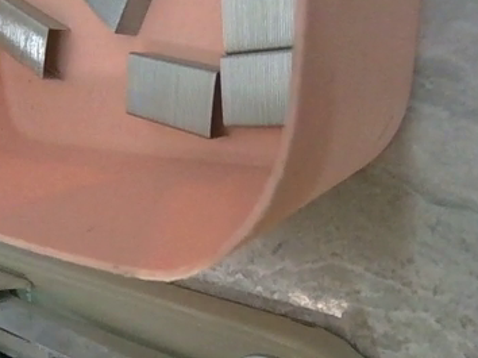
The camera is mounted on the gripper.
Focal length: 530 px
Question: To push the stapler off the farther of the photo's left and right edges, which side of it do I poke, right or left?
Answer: Left.

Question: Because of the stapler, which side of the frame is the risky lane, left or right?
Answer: Left.

